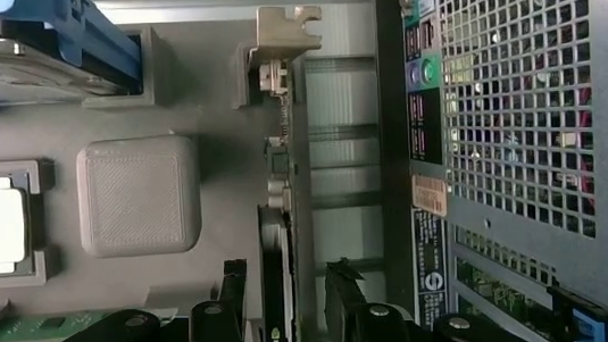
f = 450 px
For a person standing opposite the camera and facing it, which side of the gpu is the grey square block at (138,193) on from their point of view, left or right? Answer: Right
Leave the leftmost of the two items and take the other. Which one gets taken, the grey square block at (138,193) or the gpu? Answer: The gpu
